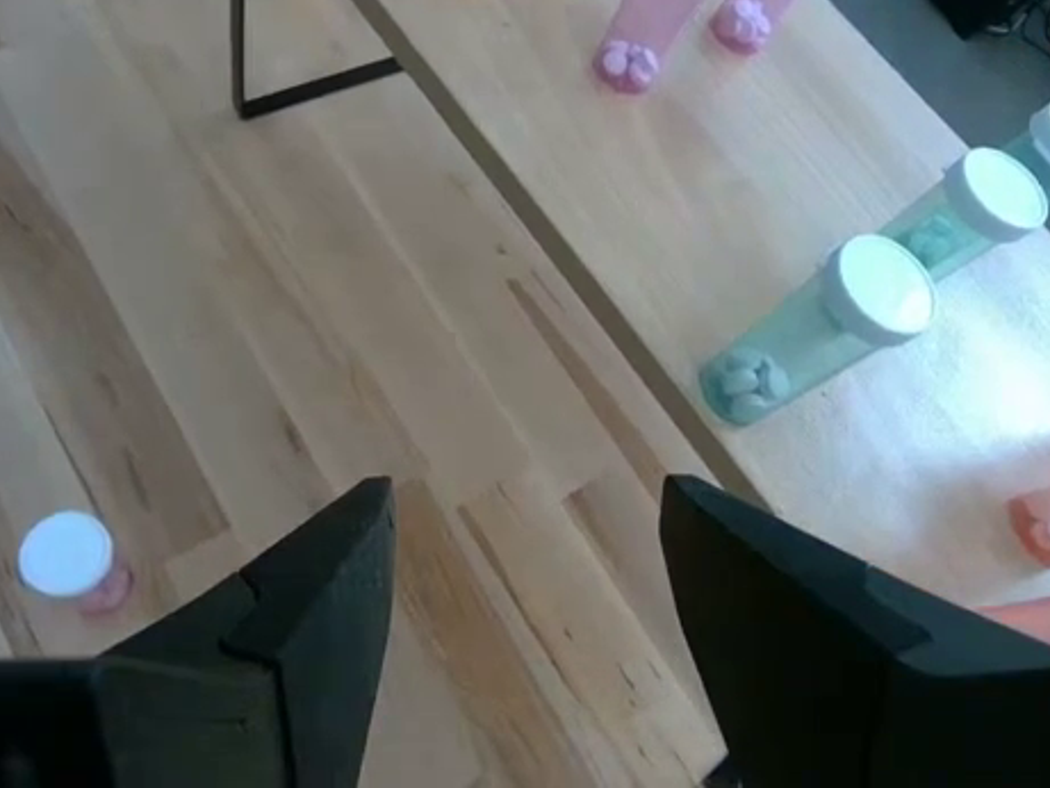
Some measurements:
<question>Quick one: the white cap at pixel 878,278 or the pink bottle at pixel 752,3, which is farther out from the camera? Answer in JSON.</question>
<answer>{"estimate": "pink bottle"}</answer>
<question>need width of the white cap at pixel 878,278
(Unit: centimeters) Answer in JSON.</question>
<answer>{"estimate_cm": 2.5}</answer>
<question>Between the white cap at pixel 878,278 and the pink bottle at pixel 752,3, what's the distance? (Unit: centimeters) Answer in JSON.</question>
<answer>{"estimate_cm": 19.1}</answer>
